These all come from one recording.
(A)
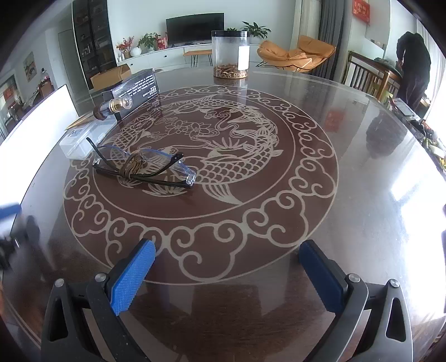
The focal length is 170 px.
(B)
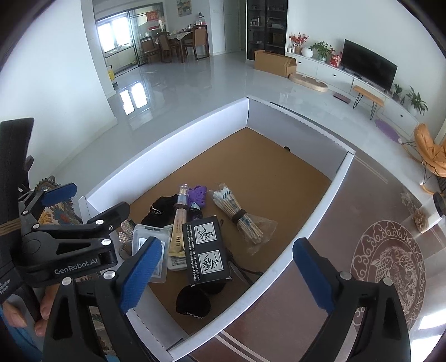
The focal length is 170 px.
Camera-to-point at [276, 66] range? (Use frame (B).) 204.7 centimeters or so.
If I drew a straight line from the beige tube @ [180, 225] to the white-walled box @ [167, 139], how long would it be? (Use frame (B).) Around 18.0 centimeters.
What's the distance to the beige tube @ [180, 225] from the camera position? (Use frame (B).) It's about 27.9 centimeters away.
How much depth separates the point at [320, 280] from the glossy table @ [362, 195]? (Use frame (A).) The gap is 6.3 centimeters.
